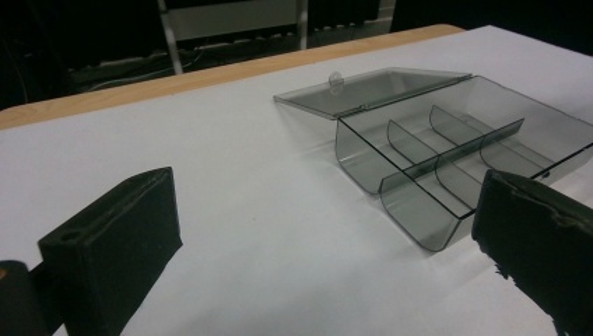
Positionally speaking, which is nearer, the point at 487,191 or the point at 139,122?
the point at 487,191

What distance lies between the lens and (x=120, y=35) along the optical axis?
1815 mm

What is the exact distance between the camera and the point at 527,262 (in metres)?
0.072

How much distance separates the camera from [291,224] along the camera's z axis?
0.223 metres

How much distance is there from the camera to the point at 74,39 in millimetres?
1717

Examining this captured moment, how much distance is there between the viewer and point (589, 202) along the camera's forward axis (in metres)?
0.243

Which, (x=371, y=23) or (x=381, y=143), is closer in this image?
(x=381, y=143)

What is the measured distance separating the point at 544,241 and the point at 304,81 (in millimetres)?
355

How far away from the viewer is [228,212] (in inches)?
9.11

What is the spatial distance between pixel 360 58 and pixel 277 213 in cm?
32.1

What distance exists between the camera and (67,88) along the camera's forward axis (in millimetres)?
1334

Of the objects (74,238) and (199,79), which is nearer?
(74,238)

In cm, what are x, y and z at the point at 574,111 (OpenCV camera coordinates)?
(32.3, -6.7, 35.1)

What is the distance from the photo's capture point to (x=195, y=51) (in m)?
2.015

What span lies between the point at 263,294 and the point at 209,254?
0.156 feet

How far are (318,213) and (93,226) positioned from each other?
183 millimetres

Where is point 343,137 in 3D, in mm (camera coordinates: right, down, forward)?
(39, -25, 252)

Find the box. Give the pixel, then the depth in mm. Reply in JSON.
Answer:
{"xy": [449, 157], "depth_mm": 260}
